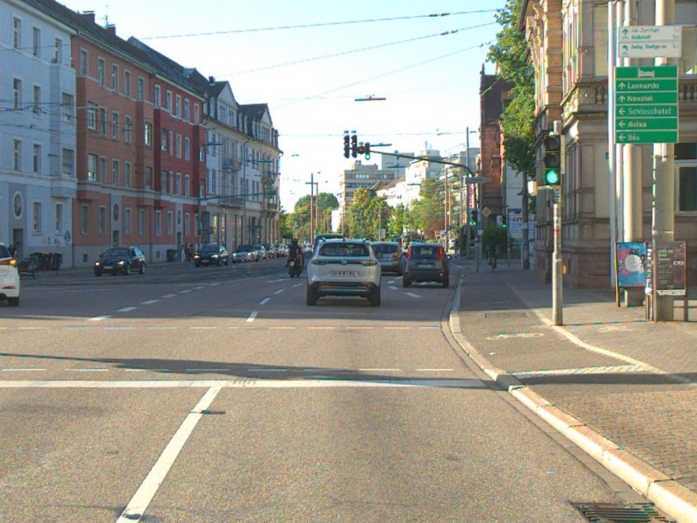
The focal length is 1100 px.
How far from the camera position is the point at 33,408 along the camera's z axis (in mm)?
9732

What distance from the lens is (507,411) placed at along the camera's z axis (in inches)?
403

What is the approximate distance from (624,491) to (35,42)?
64784 millimetres

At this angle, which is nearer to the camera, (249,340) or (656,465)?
(656,465)

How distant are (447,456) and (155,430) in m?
2.35

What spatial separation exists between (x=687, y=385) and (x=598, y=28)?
24.4m

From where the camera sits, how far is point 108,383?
11.4 m

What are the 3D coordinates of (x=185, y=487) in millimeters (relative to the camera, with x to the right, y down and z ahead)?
(-1005, 1331, 6800)

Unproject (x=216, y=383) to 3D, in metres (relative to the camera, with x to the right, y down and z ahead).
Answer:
(-1.40, 1.23, 11.65)

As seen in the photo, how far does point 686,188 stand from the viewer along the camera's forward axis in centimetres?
3772

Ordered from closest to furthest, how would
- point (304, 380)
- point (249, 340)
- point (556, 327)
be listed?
point (304, 380), point (249, 340), point (556, 327)

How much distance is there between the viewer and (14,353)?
14.2m

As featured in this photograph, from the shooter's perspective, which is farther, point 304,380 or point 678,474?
point 304,380

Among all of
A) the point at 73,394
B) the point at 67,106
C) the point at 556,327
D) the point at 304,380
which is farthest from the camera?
the point at 67,106

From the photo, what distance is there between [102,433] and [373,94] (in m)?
48.3

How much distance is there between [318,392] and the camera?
1129cm

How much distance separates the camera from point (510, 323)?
63.3ft

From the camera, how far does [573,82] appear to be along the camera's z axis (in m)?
35.2

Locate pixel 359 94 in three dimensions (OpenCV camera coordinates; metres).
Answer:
(0.56, -8.11, 56.13)

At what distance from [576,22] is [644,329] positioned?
20292 mm

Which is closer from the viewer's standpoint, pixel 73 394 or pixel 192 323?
pixel 73 394

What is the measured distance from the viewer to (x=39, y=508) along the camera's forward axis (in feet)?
20.6

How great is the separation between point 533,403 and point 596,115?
78.6ft
